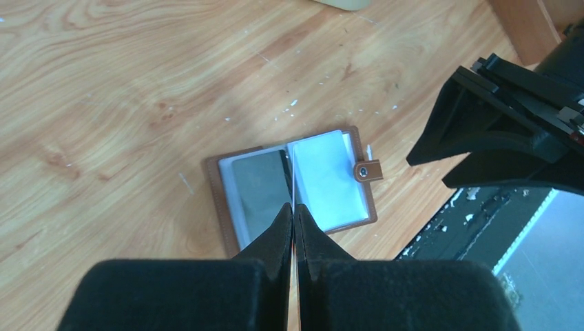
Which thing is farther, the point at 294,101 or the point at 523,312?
the point at 523,312

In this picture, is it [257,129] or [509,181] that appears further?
[257,129]

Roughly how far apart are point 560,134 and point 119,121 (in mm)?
312

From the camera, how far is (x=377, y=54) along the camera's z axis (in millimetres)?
344

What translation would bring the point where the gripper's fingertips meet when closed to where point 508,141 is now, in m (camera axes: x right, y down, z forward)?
(0.124, -0.035, 0.022)

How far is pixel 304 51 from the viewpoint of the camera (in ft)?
1.026

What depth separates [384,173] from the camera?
0.344 metres

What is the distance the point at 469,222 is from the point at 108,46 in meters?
0.446

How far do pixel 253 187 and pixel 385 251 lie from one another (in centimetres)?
17.6

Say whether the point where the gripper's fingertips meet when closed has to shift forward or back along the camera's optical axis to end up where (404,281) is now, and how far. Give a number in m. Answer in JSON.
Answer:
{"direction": "back", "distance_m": 0.117}

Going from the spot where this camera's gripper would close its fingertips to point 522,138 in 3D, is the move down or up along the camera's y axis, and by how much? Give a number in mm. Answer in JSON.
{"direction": "up", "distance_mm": 35}

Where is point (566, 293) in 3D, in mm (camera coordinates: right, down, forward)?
(409, 189, 447)

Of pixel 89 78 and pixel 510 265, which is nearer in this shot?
pixel 89 78

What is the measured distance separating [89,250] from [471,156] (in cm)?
33.7

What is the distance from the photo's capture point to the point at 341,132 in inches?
11.97

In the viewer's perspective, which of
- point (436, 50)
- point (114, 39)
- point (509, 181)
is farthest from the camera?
point (436, 50)

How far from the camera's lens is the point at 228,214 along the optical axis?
10.66 inches

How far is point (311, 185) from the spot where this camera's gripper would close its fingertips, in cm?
14.9

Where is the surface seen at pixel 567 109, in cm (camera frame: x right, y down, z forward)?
(14.1, -3.1, 15.4)

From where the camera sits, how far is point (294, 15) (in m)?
0.310

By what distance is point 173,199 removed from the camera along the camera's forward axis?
26.6 centimetres

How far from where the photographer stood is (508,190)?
410 mm

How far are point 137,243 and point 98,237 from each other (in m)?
0.030

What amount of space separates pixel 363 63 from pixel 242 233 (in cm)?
22.8

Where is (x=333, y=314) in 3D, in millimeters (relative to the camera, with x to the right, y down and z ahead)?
(4, 15, 31)

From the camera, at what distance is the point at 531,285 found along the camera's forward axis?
0.420 metres

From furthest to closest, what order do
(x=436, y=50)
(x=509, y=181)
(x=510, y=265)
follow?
(x=510, y=265), (x=436, y=50), (x=509, y=181)
